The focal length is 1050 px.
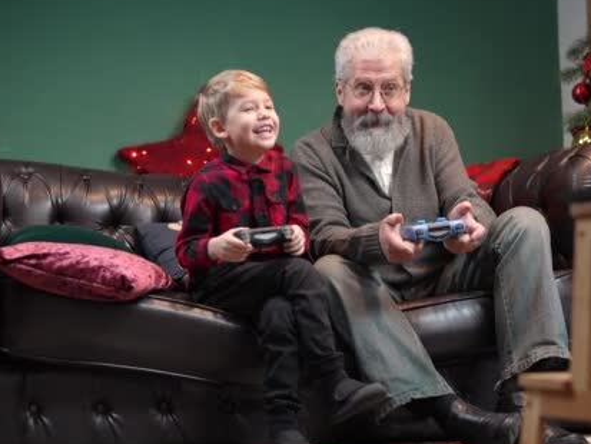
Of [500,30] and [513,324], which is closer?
[513,324]

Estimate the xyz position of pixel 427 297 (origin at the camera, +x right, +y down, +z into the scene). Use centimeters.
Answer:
(33, 19, 260)

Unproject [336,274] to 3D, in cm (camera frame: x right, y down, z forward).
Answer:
(9, 12, 240)

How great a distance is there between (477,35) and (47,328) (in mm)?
2883

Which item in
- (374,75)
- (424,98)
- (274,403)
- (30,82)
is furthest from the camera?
(424,98)

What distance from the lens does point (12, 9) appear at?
3.74 metres

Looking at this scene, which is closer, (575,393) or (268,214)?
(575,393)

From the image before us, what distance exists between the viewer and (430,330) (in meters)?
2.51

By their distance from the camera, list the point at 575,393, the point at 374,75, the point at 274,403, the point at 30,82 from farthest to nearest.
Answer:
the point at 30,82, the point at 374,75, the point at 274,403, the point at 575,393

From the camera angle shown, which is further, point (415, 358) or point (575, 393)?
point (415, 358)

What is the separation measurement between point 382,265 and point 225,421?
0.55 meters

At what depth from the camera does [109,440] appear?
2.38 meters

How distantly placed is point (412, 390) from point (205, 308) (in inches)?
19.8

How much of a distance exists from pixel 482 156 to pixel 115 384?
2.55m

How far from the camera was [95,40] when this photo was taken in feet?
12.7

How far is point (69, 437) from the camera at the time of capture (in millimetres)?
2362

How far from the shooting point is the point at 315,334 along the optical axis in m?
2.28

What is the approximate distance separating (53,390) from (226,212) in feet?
1.82

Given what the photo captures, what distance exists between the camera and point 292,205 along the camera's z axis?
251cm

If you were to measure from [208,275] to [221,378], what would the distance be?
0.78 feet

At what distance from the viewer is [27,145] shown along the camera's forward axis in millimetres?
3735

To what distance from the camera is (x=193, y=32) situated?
13.2ft

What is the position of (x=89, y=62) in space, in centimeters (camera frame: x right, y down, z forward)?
(-75, -58, 385)
